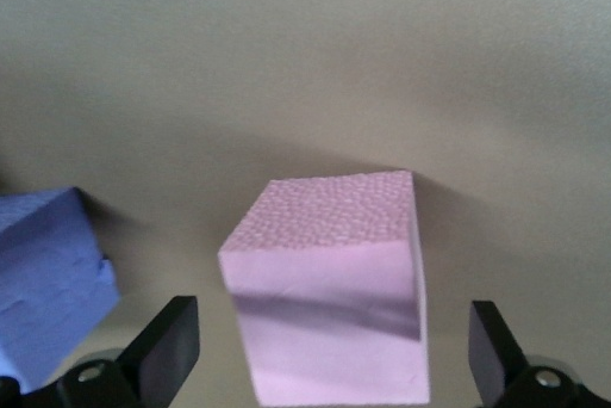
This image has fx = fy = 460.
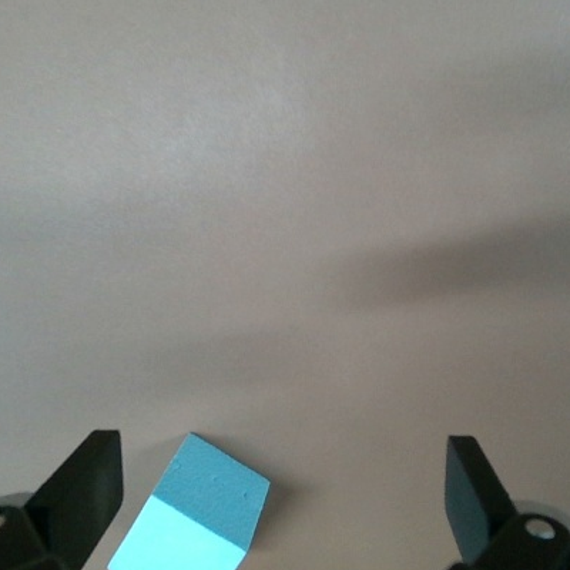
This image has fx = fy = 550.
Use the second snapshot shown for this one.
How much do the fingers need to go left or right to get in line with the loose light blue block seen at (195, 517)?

Left 54 mm

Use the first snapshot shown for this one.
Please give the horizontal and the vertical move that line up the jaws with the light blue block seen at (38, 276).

Left 122 mm and up 9 mm

